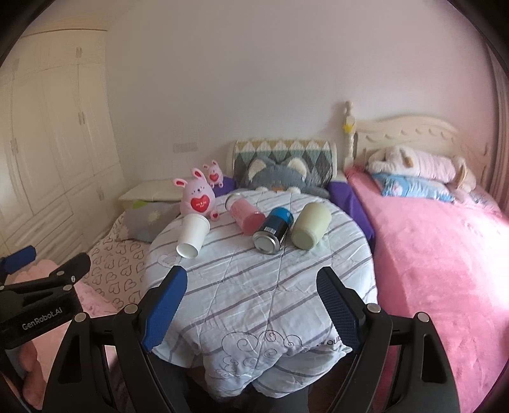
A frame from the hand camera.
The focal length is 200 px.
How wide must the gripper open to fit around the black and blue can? 5.8 centimetres, roughly.
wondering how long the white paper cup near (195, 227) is close to 11.1 centimetres
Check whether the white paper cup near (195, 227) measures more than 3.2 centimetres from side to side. yes
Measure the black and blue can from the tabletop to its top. I'd say 5.6 centimetres.
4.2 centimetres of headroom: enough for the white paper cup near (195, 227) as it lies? no
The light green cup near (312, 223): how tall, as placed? It stands 6.8 centimetres high.
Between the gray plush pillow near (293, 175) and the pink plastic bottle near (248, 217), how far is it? ~75.4 centimetres
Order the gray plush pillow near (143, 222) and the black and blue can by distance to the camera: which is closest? Closer: the black and blue can
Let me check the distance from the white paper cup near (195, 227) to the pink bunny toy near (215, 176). Roughly 79.4 centimetres in a straight line.
